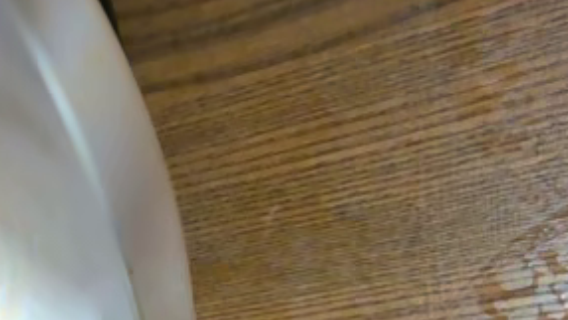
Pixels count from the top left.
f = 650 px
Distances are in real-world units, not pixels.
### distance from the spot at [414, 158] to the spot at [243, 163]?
42mm

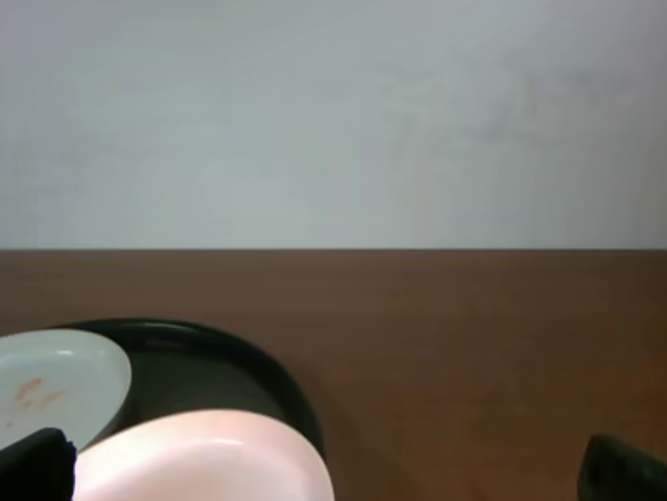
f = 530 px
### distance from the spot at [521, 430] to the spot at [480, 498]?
70mm

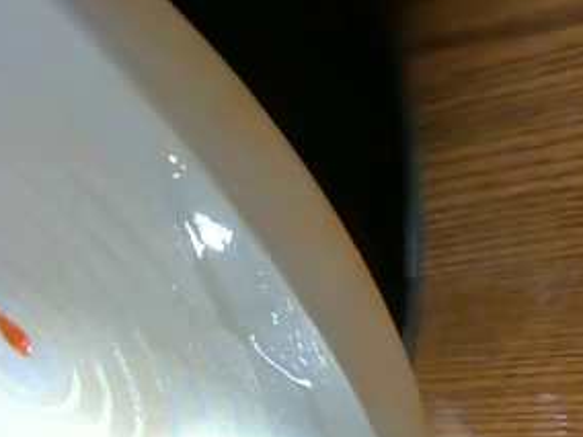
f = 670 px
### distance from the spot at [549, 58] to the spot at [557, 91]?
6mm

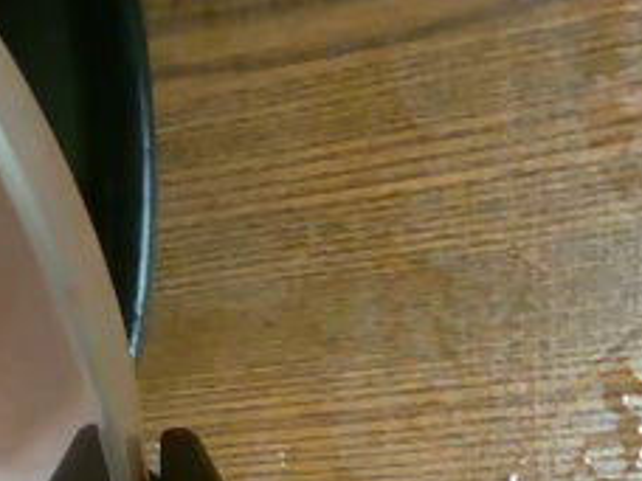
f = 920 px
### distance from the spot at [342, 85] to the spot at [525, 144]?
34mm

